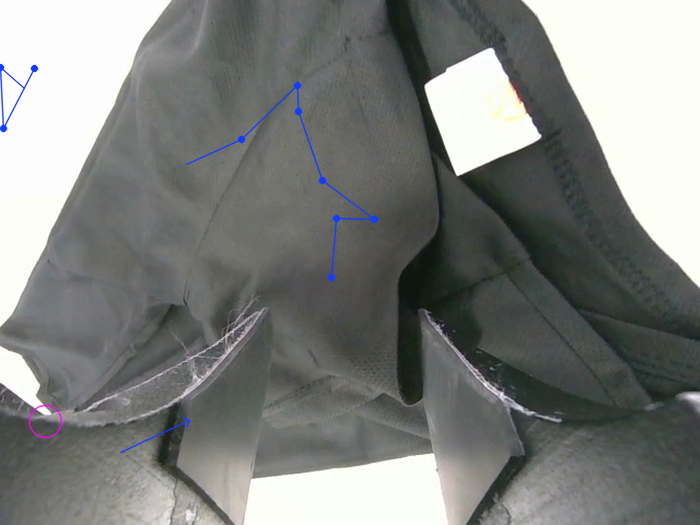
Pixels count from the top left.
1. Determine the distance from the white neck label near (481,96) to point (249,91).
roughly 0.090 metres
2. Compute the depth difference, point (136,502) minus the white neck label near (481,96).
roughly -0.068 metres
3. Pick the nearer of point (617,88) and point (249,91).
point (617,88)
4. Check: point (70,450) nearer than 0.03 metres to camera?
nope
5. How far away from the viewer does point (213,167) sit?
roughly 0.189 metres
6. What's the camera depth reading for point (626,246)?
roughly 0.120 metres
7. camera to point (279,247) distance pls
roughly 0.186 metres
